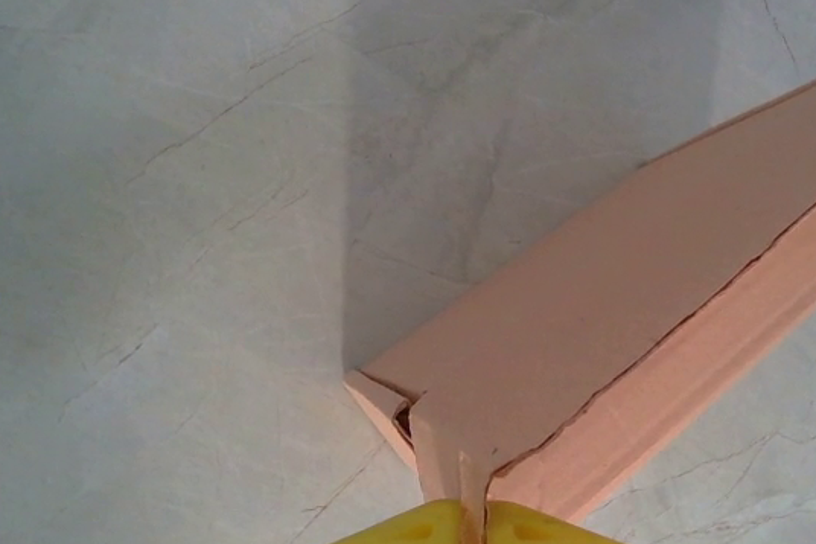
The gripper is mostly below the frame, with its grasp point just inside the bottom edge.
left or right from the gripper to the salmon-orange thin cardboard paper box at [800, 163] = right
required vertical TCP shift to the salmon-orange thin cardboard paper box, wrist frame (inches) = up: 1.7
